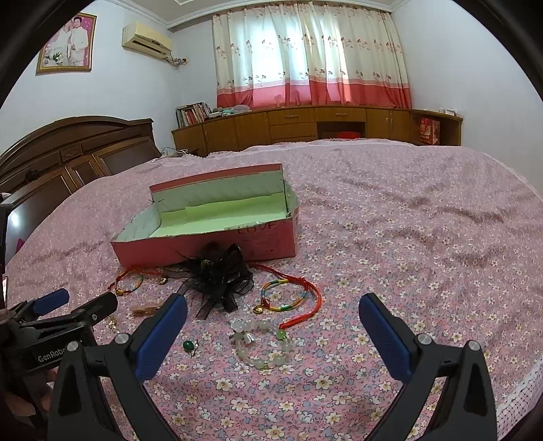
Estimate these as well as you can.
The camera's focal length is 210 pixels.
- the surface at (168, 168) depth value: 1039 millimeters
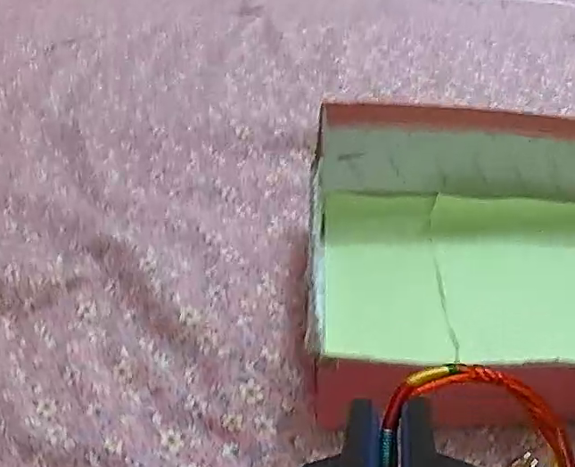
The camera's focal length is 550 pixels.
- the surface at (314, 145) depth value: 416 millimeters
